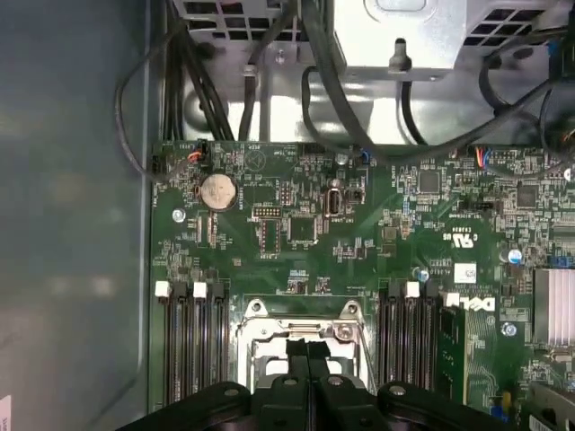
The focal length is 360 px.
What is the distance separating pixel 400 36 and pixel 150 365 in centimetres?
21.0

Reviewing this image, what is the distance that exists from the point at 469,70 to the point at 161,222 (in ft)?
0.70

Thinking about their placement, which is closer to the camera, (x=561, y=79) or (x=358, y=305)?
(x=561, y=79)

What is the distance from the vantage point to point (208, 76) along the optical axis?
0.23 metres

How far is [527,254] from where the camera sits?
20.9 centimetres

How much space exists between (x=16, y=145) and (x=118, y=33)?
0.300 ft

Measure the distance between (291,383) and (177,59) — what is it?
0.663ft

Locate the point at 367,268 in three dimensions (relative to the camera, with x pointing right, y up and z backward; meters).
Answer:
(0.047, -0.028, -0.209)

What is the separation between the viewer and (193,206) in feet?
0.69

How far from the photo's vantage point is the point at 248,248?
20.9 centimetres

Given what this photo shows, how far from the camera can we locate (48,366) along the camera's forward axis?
0.12 m

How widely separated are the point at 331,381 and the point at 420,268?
0.386 feet

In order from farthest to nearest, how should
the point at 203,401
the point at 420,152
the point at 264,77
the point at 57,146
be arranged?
the point at 264,77, the point at 420,152, the point at 57,146, the point at 203,401

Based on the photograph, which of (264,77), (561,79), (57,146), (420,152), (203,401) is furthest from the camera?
(264,77)

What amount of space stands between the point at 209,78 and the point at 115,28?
0.203 feet

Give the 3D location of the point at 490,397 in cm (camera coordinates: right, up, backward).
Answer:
(12.1, -10.6, -20.9)

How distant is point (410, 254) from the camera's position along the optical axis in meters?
0.21

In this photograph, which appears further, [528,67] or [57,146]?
[528,67]

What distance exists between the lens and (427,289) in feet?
0.63

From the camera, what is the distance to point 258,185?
21.0 centimetres

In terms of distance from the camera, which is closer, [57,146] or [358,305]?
[57,146]

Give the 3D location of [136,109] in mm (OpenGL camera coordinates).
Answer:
(-82, 60, -192)

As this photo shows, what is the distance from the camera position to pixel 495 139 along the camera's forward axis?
0.22 meters
